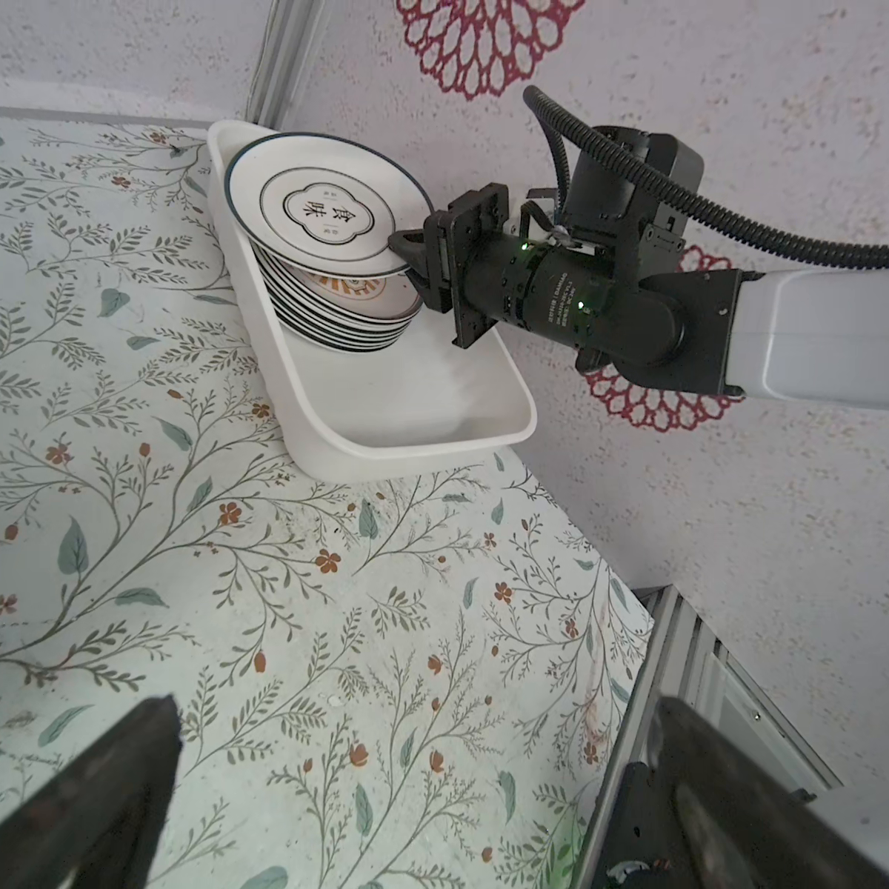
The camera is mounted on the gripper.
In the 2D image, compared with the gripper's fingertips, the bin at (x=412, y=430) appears higher.
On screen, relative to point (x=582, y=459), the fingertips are lower.
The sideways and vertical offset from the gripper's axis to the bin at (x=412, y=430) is 0.7 centimeters to the left and 11.4 centimeters down.
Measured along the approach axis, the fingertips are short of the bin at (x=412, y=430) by 35.5 centimeters.
